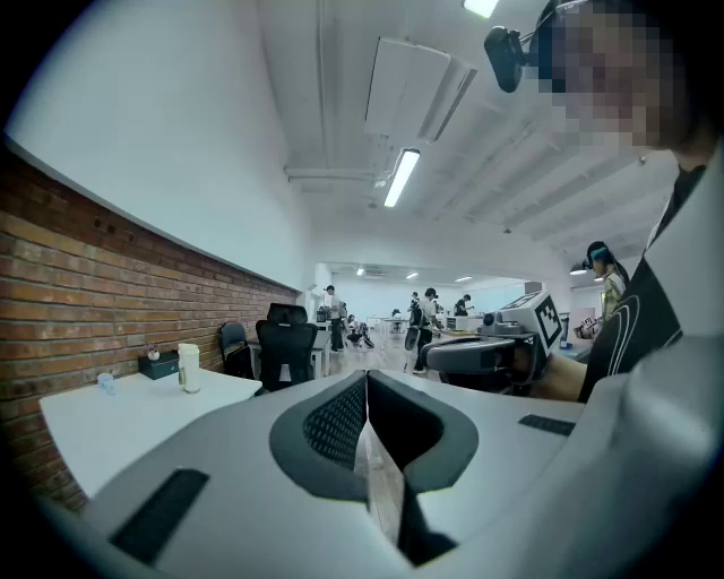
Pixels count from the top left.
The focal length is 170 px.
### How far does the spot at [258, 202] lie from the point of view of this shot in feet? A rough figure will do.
4 ft

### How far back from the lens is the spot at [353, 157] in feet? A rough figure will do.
7 ft

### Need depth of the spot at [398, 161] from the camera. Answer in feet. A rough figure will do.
6 ft

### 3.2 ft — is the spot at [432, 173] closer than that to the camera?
No

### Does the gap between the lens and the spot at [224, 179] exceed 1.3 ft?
Yes

